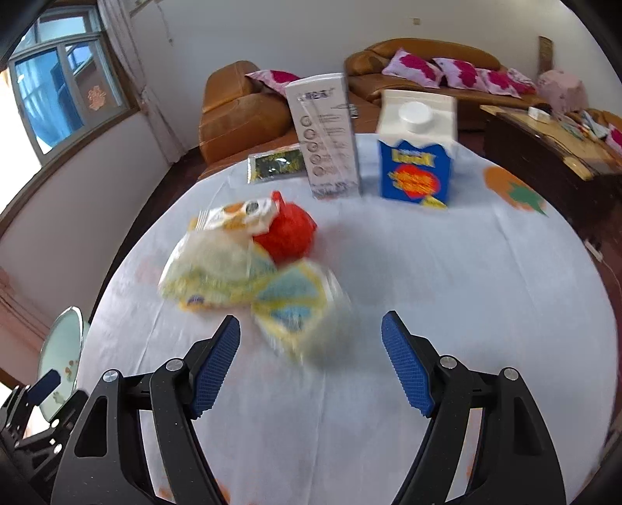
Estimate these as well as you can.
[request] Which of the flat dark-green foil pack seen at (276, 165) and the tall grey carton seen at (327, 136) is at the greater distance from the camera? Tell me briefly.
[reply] That's the flat dark-green foil pack.
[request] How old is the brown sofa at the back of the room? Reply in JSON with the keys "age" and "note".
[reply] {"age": null, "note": "The sofa's age can't be told from the photo."}
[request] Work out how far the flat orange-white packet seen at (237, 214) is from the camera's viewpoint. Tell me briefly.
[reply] 18.0 cm.
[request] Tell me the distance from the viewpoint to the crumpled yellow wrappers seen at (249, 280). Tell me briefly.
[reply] Looks like 16.3 cm.
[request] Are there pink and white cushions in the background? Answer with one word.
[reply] Yes
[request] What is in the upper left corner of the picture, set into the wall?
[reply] It is a window with sliding glass panes.
